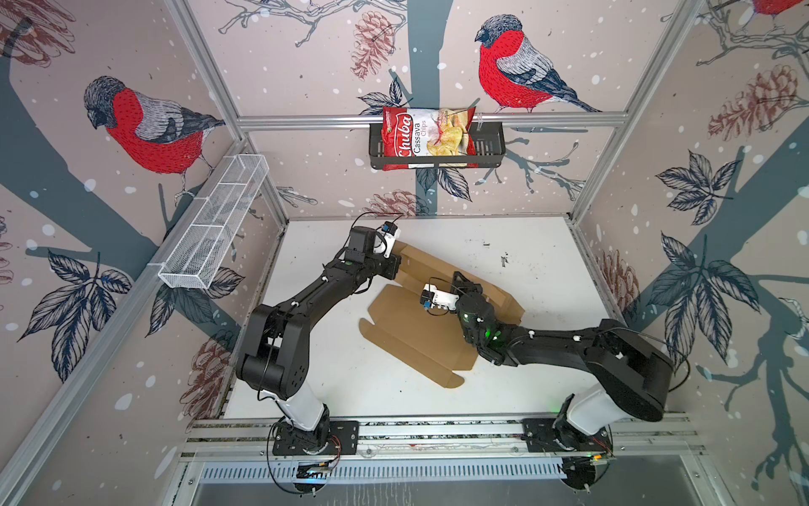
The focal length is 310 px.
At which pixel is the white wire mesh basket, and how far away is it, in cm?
(197, 260), 71.0 cm
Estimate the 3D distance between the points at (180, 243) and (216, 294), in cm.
23.9
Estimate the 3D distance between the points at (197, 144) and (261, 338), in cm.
62.9
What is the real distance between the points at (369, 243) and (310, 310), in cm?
25.7
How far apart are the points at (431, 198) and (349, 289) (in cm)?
67.3
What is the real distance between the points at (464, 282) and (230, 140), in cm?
83.7
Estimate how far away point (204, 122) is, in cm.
83.8
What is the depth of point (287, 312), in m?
0.49
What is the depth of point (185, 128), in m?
0.77
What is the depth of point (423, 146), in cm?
89.2
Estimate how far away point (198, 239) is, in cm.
74.7
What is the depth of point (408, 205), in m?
1.24
